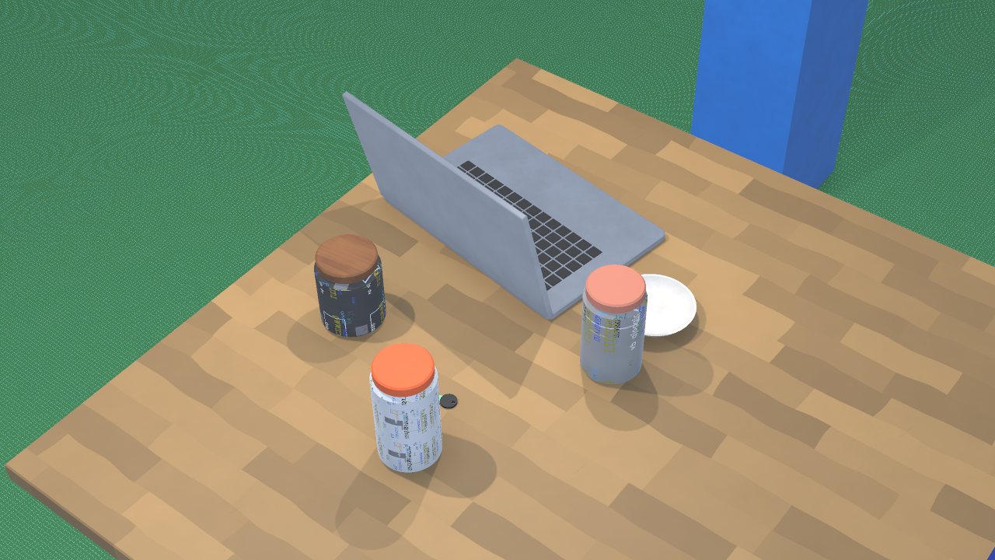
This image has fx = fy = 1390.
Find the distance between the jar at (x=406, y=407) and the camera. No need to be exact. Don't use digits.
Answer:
one hundred fifty-two centimetres
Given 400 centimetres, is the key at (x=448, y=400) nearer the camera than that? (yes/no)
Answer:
yes
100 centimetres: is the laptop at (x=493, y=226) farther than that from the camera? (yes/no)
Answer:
yes
